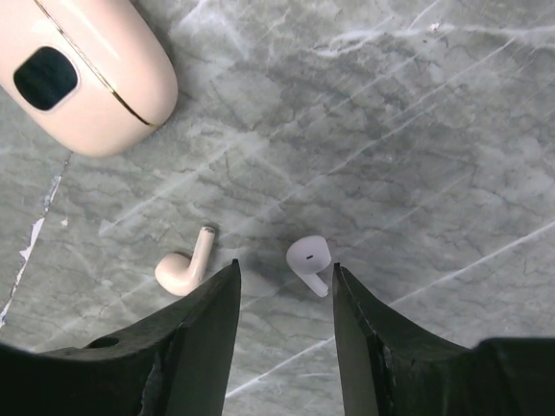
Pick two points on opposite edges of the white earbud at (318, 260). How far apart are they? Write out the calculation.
Physical size ≈ 1.8 cm
Edges: (300, 278), (329, 250)
Size in pixels = sqrt((329 - 300)^2 + (278 - 250)^2) = 40 px
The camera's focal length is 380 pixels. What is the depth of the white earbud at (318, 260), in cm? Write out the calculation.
Distance from the camera = focal length * physical size / size in pixels = 380 * 1.8 / 40 = 17.1 cm
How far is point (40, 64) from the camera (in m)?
0.10
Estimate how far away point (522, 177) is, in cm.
15.1
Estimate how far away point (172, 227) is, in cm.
15.3
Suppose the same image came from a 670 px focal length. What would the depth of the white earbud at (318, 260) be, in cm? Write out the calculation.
Distance from the camera = focal length * physical size / size in pixels = 670 * 1.8 / 40 = 30.1 cm
